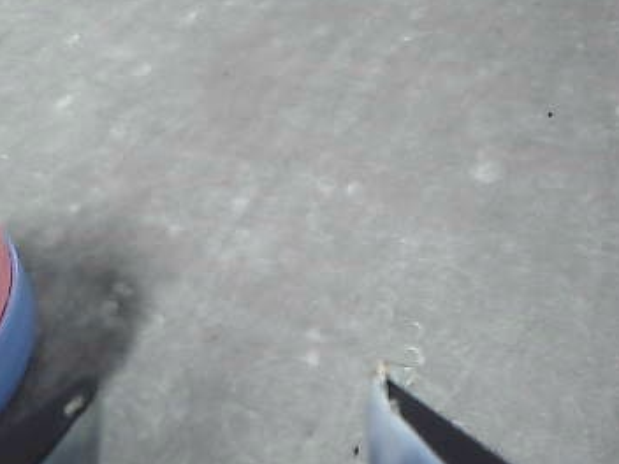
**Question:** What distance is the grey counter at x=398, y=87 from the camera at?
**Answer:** 52.7 centimeters

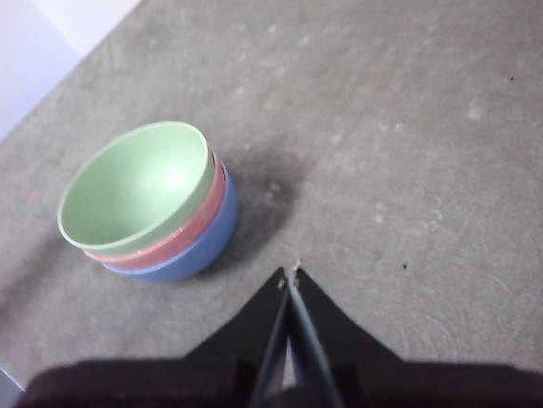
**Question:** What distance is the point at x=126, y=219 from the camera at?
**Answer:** 46.0 centimeters

